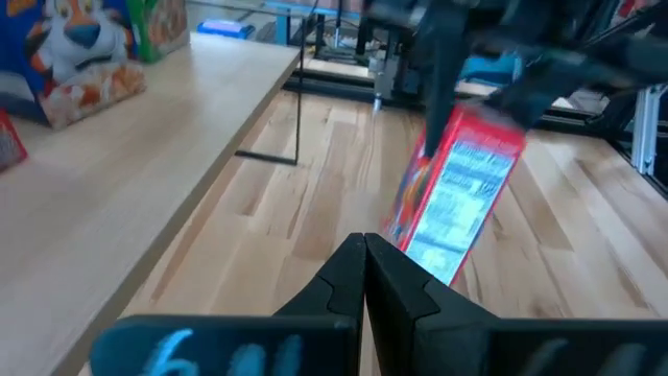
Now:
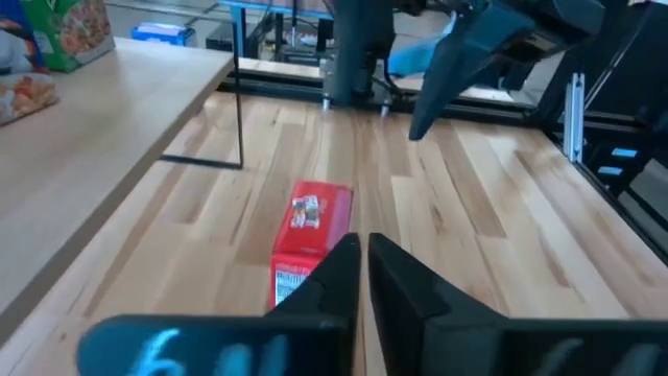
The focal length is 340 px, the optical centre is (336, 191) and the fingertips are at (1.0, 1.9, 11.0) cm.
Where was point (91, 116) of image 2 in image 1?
[172, 105]
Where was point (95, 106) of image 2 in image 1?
[177, 94]
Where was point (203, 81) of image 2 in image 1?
[275, 76]
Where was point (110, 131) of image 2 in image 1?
[189, 121]
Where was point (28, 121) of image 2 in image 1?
[120, 107]
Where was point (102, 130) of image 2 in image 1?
[183, 120]
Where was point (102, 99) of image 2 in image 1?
[181, 90]
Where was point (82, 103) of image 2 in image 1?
[165, 93]
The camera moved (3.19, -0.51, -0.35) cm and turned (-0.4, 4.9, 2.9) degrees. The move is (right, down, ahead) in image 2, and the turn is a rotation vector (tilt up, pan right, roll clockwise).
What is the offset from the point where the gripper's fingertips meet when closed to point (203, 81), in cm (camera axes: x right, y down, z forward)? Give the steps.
Same point in image 1: (275, 76)
Lens distortion: small
Corrected for the turn = (275, 76) rotated by (0.4, -4.9, -2.9) degrees = (238, 75)
Disparity in x = 238 - 203 = 35 px
Pixels from centre = 238 - 336 = -98 px
Depth = (focal length · move right - pixels from centre · move ahead) / disparity = (340 · 3.19 - (-98) · (-0.35)) / 35 = (1084.6 - 34.3) / 35 = 1050.3 / 35 = 30.0 cm
Right of the camera ≈ -11.9 cm
Down from the camera ≈ -9.8 cm
From the fingertips = (right, down, depth) - fingertips = (-11.9, -9.8, 30.0) - (1.0, 1.9, 11.0) = (-12.9, -11.7, 19.0) cm
Between the fingers? no
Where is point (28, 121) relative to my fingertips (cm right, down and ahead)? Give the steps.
Same point in image 1: (120, 107)
Lens distortion: small
Corrected for the turn = (120, 107) rotated by (0.4, -4.9, -2.9) degrees = (72, 112)
Disparity in x = 72 - 28 = 44 px
Pixels from centre = 72 - 336 = -264 px
Depth = (focal length · move right - pixels from centre · move ahead) / disparity = (340 · 3.19 - (-264) · (-0.35)) / 44 = (1084.6 - 92.4) / 44 = 992.2 / 44 = 22.6 cm
Right of the camera ≈ -20.8 cm
Down from the camera ≈ -4.7 cm
From the fingertips = (right, down, depth) - fingertips = (-20.8, -4.7, 22.6) - (1.0, 1.9, 11.0) = (-21.8, -6.6, 11.6) cm
Between the fingers? no
